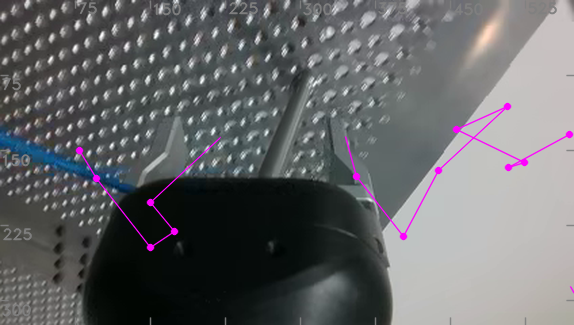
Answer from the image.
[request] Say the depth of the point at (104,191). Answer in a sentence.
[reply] Seen from the camera, the point at (104,191) lies at a depth of 400 millimetres.
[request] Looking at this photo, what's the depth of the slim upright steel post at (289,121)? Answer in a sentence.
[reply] The slim upright steel post at (289,121) sits 239 millimetres from the camera.
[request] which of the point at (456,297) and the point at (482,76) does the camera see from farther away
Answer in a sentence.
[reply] In this photo, of the point at (456,297) and the point at (482,76), the more distant one is the point at (456,297).
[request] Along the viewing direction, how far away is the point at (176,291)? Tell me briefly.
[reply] The depth of the point at (176,291) is 72 millimetres.
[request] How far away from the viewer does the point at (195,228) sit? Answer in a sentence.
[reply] The camera is separated from the point at (195,228) by 83 millimetres.
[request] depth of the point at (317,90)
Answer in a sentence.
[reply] The camera sees the point at (317,90) at a depth of 296 millimetres.
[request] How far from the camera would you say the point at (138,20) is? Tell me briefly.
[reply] The depth of the point at (138,20) is 296 millimetres.
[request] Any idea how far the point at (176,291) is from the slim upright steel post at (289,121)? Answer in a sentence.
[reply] The direct distance between the point at (176,291) and the slim upright steel post at (289,121) works out to 173 millimetres.
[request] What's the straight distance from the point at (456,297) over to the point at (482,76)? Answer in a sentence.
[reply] The distance from the point at (456,297) to the point at (482,76) is 216 millimetres.
